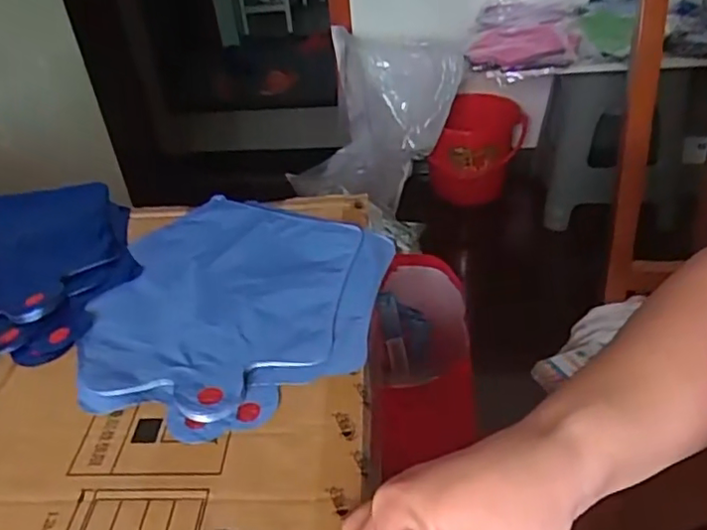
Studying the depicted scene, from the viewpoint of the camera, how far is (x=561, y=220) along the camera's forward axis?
2.189 m

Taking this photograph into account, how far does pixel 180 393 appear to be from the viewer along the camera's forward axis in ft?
1.292

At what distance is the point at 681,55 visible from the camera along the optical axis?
69.97 inches

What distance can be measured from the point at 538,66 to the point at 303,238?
4.985ft

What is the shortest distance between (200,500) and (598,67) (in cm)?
185.2

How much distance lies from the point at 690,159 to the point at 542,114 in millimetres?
537

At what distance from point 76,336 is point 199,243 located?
0.137 meters

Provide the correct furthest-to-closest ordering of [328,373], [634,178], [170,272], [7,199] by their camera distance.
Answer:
[634,178] → [7,199] → [170,272] → [328,373]

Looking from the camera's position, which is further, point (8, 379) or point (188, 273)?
point (188, 273)

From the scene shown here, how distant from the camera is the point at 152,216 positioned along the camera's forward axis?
602mm

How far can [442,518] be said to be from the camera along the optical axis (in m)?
0.246

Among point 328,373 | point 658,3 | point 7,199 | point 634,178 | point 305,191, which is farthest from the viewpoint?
point 305,191

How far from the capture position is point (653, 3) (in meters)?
0.821

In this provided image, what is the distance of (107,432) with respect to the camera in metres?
0.380

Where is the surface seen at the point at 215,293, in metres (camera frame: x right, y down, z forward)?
(-0.107, 0.022, 0.480)

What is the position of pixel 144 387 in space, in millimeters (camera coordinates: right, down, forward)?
(-137, 81, 406)

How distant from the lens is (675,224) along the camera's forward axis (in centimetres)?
199.0

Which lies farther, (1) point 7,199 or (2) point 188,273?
(1) point 7,199

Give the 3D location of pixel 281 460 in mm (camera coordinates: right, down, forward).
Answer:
(-42, 113, 357)

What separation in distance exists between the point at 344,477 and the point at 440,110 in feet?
5.893

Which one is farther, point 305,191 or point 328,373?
point 305,191

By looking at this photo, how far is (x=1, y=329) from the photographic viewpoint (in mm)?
465

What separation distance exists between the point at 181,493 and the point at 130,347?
134 mm
